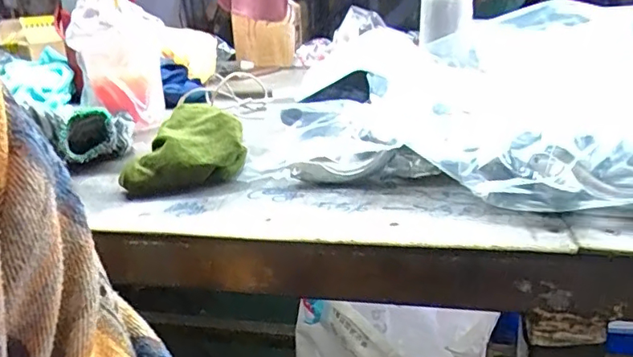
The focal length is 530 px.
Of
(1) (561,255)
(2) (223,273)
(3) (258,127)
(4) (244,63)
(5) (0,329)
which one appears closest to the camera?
(5) (0,329)

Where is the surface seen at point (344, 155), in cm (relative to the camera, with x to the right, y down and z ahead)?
(2.8, -2.4, 55.1)

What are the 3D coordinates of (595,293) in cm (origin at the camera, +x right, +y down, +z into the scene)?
(18.9, 7.8, 36.7)

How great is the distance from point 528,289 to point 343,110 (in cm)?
25.3

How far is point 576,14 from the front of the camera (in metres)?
0.491

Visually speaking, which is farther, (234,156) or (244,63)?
(244,63)

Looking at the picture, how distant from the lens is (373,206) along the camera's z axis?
448mm

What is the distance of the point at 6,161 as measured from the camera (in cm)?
20.8

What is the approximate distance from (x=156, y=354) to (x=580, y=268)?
280mm

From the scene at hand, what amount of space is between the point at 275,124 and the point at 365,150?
11.20 inches

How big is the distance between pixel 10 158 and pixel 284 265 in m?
0.239

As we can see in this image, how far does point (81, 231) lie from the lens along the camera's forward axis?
241mm

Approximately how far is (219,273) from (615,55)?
0.433 meters

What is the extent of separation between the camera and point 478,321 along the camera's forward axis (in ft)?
3.021

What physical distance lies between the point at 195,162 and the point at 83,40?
0.387m

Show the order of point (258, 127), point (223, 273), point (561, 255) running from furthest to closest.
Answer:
point (258, 127)
point (223, 273)
point (561, 255)

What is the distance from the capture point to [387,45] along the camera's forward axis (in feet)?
3.191

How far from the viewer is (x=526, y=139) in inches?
19.93

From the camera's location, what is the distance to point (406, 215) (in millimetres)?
433

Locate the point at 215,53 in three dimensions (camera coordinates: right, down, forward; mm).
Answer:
(-237, -293, 1248)

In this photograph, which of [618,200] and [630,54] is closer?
[618,200]

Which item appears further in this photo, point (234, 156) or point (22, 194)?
point (234, 156)

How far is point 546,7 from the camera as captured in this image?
490 millimetres
